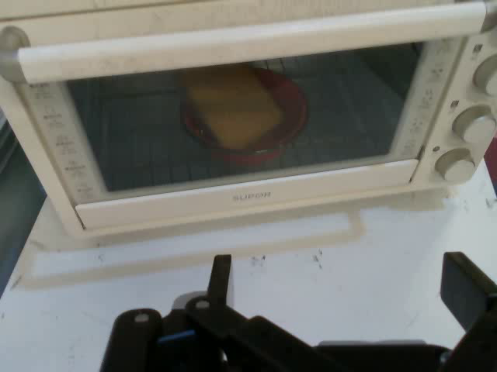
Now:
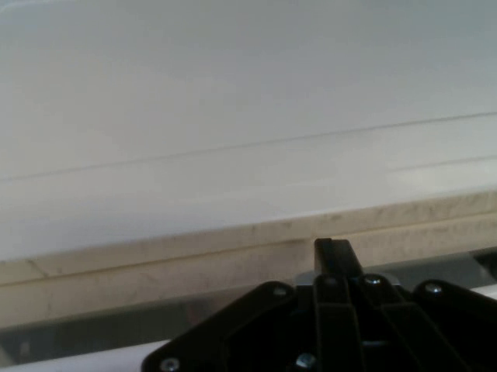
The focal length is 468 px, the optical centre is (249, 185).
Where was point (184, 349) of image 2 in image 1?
on the gripper
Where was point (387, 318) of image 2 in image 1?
on the gripper
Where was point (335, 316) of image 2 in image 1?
on the gripper
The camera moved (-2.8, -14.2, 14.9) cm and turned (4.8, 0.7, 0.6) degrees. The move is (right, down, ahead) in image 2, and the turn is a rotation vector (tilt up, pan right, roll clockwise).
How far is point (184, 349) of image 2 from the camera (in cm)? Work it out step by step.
Same point in image 1: it moves with the camera, so can't triangulate
Depth ≈ 10.8 cm
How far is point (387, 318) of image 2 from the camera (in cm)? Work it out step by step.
Same point in image 1: it moves with the camera, so can't triangulate
Depth ≈ 11.1 cm
